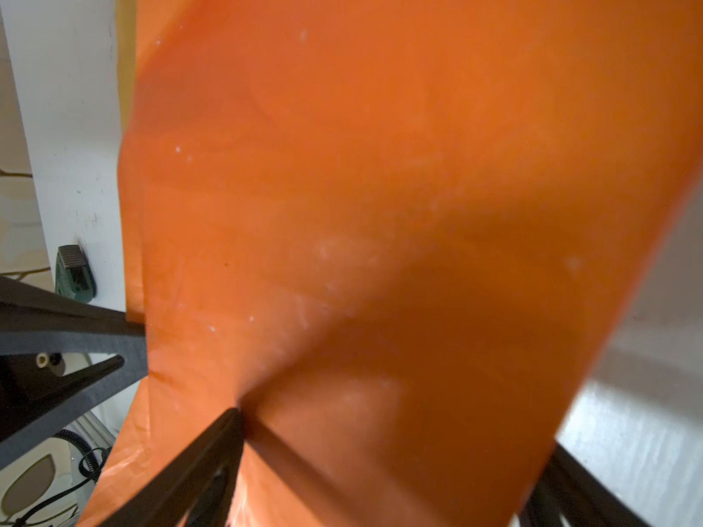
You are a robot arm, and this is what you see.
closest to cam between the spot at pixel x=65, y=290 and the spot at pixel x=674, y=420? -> The spot at pixel x=674, y=420 is in front.
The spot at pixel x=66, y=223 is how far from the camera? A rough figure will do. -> Close to 391 millimeters.
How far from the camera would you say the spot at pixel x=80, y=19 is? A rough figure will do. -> 271 millimeters.
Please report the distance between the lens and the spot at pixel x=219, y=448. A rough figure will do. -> It's about 76 millimeters away.
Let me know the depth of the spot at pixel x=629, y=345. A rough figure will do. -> Somewhere near 92 millimeters.
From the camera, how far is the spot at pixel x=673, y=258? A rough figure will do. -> The spot at pixel x=673, y=258 sits about 82 millimeters away.
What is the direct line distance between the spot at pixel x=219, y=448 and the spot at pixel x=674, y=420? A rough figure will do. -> 138 millimeters or so.
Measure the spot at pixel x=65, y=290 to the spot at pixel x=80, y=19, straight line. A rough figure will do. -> Straight line: 264 millimeters.
